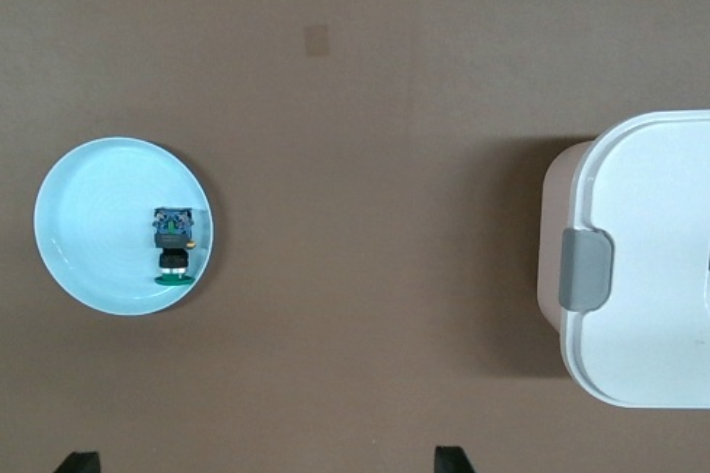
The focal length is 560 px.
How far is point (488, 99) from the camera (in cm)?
55.9
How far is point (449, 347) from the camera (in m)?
0.608
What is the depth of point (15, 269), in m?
0.606
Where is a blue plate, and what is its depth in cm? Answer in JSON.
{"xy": [100, 195], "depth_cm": 58.7}
